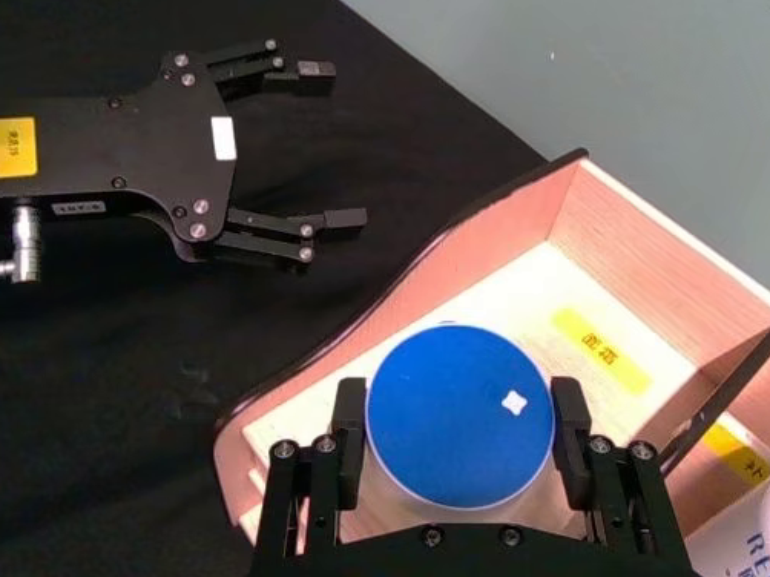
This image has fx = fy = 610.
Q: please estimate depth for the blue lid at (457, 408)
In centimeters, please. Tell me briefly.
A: The camera is separated from the blue lid at (457, 408) by 15.8 cm.
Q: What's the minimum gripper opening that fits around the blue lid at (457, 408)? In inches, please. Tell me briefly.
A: From the image, the width of the blue lid at (457, 408) is estimated at 1.9 in.
